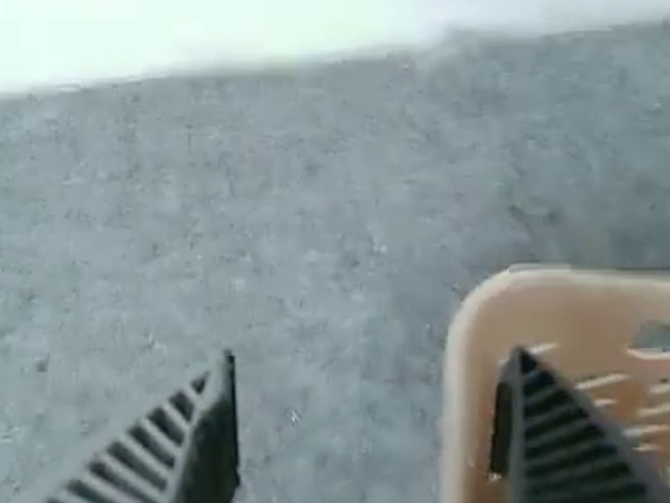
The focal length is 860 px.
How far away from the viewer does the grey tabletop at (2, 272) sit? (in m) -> It's roughly 0.330 metres from the lens.
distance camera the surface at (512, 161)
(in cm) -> Looks like 32.4 centimetres.
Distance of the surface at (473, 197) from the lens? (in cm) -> Depth: 32.1 centimetres.
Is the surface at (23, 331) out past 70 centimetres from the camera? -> no
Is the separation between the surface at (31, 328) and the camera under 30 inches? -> yes
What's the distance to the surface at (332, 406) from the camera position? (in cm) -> I'd say 29.7 centimetres.
